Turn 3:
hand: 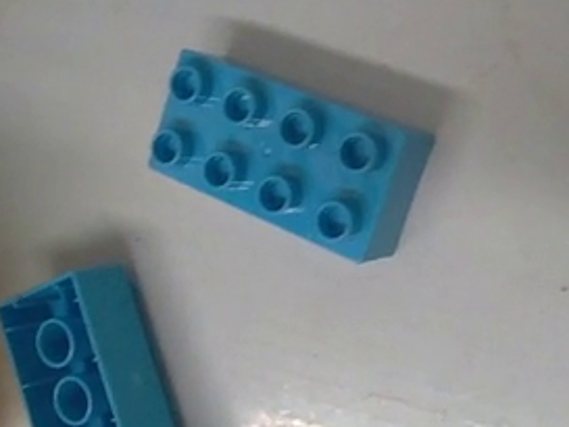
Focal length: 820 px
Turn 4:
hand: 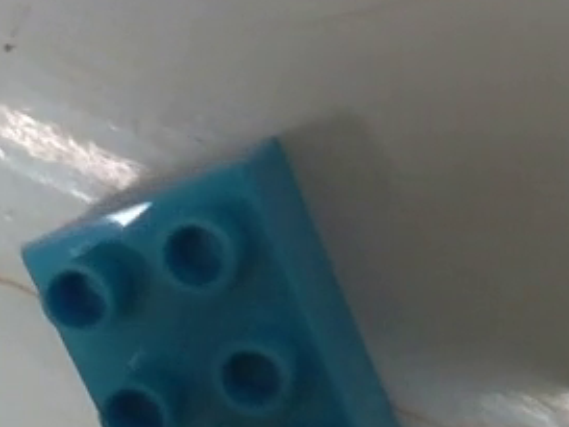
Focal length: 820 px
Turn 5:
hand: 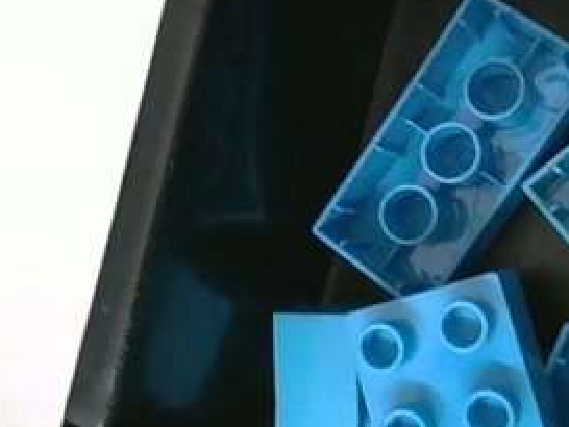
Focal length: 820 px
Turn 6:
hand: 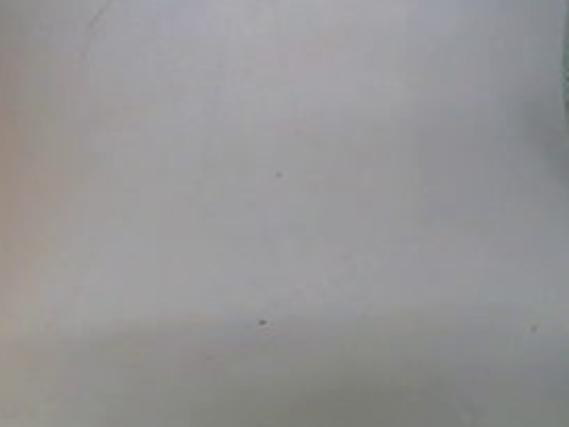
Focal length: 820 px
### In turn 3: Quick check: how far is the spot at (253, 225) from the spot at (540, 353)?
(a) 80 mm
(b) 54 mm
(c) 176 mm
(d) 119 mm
(a)

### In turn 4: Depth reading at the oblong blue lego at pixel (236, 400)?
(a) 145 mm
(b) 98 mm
(b)

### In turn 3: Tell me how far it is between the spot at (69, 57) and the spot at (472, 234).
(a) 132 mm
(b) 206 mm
(a)

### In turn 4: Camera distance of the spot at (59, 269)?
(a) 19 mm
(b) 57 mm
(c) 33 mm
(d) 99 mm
(d)

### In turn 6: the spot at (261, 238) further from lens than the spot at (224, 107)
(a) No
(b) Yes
(a)

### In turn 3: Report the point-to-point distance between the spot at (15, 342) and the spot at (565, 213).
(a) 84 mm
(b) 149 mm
(b)

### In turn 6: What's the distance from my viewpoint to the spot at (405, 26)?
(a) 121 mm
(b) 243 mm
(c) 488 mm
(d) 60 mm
(b)

